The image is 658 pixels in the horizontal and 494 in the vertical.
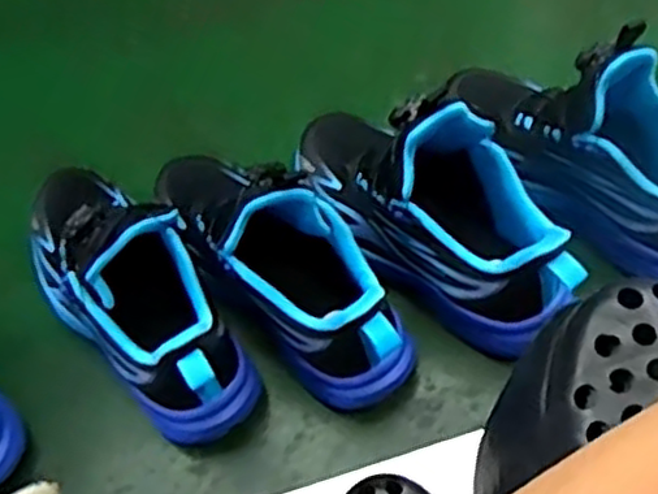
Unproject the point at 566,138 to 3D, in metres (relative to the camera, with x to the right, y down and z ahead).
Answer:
(0.165, -0.075, 0.596)

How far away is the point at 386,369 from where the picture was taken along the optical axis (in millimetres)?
572

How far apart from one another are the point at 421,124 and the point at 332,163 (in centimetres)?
15.1

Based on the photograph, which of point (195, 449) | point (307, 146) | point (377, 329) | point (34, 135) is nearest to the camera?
point (377, 329)

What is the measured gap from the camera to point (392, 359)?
22.49 inches

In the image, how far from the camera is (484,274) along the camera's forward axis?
545 millimetres

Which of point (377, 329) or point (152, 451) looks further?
point (152, 451)

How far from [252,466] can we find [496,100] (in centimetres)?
34.2

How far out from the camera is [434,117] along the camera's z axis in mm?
538

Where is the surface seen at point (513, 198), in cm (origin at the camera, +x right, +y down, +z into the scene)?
(12.4, -3.2, 57.6)

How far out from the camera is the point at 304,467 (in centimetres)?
57.9

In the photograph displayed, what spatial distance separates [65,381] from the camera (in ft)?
2.094

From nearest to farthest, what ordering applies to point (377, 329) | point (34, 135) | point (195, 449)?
point (377, 329) < point (195, 449) < point (34, 135)

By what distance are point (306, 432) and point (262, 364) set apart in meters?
0.059

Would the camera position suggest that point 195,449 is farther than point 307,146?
No

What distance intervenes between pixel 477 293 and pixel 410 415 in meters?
0.102

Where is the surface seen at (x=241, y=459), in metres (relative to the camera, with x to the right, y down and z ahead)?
(-0.061, 0.148, 0.589)

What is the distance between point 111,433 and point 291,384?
132 millimetres

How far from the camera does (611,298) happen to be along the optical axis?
1.249ft

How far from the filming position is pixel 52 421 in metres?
0.615

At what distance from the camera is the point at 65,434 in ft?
1.997

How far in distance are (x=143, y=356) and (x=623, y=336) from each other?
303 mm
